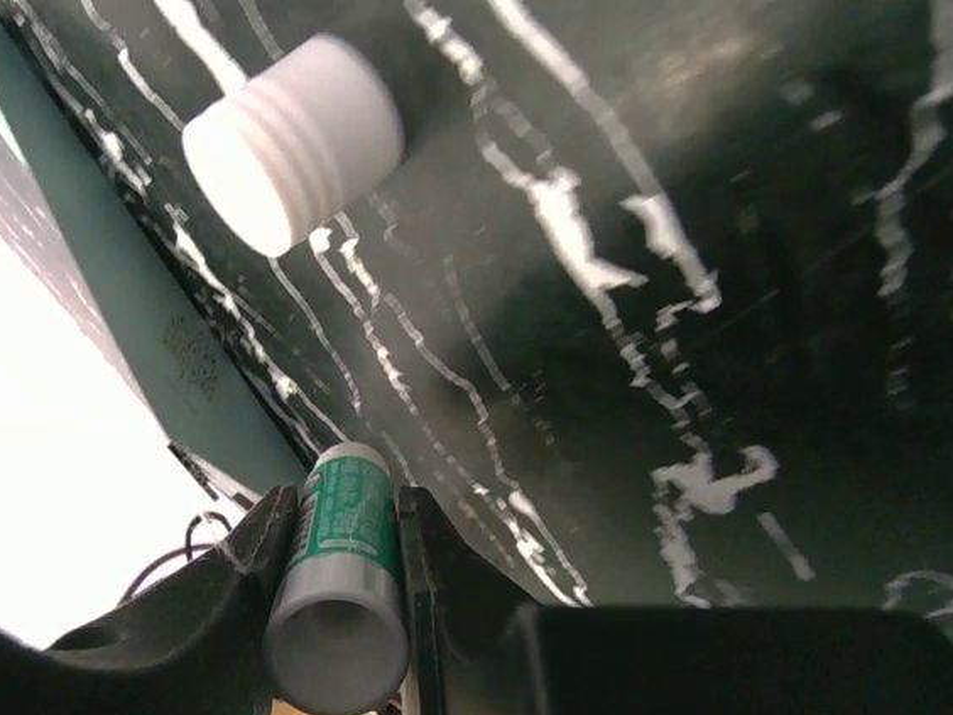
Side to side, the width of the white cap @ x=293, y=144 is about 1.8 centimetres.
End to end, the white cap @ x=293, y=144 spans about 2.7 centimetres.
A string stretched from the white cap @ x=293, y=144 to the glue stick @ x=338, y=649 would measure 6.9 centimetres.
